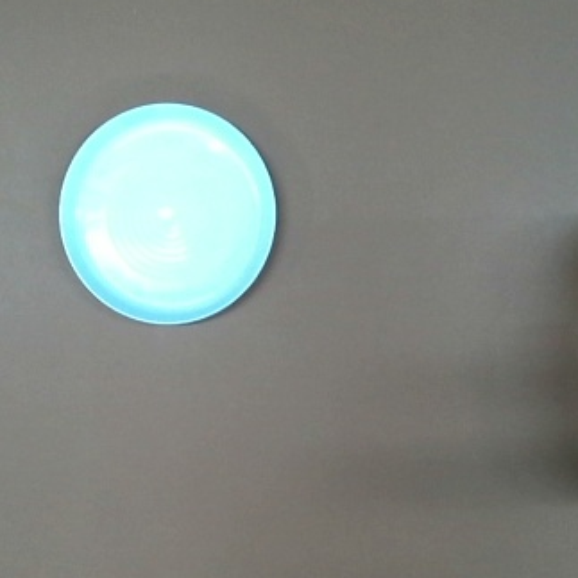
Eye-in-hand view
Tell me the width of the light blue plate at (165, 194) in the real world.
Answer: about 18.3 cm
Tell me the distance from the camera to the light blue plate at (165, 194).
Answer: about 59.4 cm
